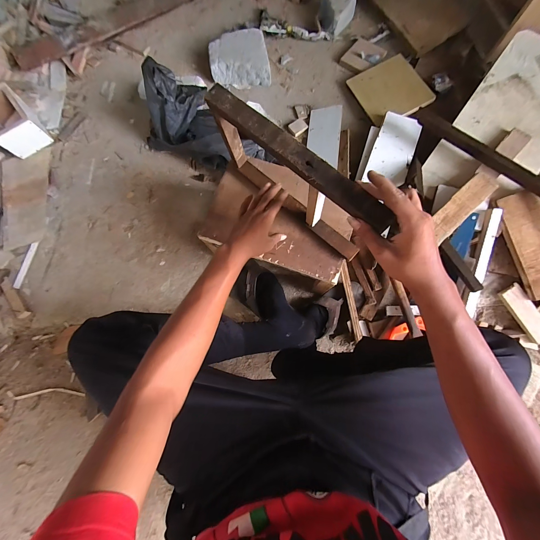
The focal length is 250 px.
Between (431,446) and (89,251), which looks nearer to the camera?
(431,446)

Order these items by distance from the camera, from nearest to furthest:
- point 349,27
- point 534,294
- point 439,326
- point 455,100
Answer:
point 439,326
point 534,294
point 455,100
point 349,27

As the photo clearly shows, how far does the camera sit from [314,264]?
0.536 metres

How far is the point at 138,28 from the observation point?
3.154 feet

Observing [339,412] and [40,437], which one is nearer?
[339,412]

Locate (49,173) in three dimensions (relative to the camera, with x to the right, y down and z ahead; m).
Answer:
(-0.746, -0.327, 0.854)

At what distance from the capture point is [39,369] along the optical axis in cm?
74.5

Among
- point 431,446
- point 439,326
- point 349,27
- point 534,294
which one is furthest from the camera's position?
point 349,27

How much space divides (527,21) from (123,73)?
51.68 inches

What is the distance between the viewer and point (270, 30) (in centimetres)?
92.3

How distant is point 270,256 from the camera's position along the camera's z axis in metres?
0.544

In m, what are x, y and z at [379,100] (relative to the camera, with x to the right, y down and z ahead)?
(0.355, -0.552, 0.820)

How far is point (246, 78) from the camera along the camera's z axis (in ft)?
2.901

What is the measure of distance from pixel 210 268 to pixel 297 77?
867 millimetres

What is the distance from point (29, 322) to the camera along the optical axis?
2.422 ft

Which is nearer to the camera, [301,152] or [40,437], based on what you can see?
[301,152]

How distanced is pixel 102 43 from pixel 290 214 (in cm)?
107.0

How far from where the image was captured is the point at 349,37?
925mm

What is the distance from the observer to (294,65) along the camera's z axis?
913 mm

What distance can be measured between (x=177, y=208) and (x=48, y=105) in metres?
0.639

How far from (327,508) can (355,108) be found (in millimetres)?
1021

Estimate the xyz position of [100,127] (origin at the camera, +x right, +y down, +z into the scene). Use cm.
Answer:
(-60.0, -50.6, 89.7)

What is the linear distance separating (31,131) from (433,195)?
125.4 cm
